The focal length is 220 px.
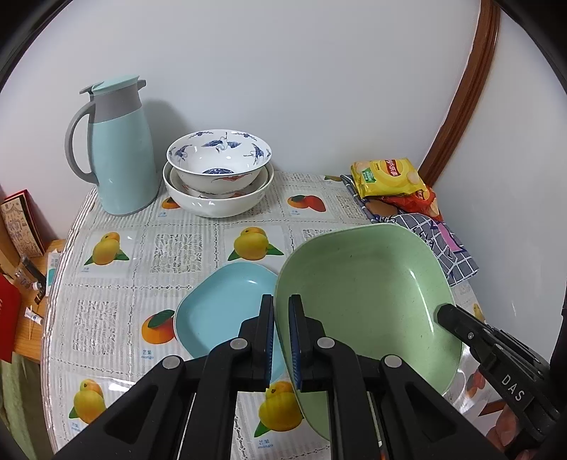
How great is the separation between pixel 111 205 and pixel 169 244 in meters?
0.151

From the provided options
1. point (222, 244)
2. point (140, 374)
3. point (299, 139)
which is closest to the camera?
point (140, 374)

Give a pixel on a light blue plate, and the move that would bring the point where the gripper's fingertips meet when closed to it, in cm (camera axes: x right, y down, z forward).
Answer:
(223, 304), offset (-7.1, 3.9, 13.2)

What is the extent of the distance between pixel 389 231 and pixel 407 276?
4.1cm

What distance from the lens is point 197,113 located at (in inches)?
14.07

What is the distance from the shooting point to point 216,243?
330mm

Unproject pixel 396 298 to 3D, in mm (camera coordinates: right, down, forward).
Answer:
(90, 40, 149)

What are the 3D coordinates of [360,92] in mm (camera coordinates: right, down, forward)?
(191, -364, 394)

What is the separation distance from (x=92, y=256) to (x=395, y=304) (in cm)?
40.9

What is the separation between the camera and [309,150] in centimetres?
49.8

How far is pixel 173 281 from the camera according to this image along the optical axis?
0.274m

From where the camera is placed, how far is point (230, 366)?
2.52 inches

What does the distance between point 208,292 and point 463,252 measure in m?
0.593

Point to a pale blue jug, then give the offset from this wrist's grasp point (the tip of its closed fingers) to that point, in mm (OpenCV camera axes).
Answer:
(121,149), offset (-243, -184, 112)

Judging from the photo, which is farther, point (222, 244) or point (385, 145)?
point (385, 145)

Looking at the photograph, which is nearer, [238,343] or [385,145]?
[238,343]

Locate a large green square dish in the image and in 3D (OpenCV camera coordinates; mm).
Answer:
(365, 294), at (62, 35, 147)

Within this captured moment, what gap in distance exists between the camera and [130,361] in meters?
0.191

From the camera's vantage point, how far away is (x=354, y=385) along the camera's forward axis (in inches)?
2.09

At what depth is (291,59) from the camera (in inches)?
12.32
